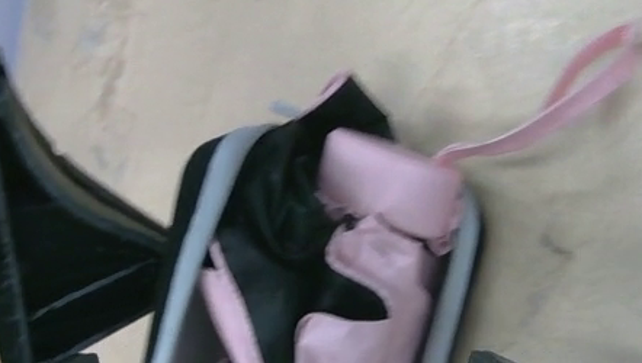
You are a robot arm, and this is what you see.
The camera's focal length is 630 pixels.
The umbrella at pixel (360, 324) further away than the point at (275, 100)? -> Nope.
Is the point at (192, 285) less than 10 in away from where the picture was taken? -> Yep.
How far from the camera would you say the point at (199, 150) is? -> 8.1 in.
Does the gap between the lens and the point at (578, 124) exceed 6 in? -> Yep.
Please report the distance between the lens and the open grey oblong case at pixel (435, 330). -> 8.3 in.
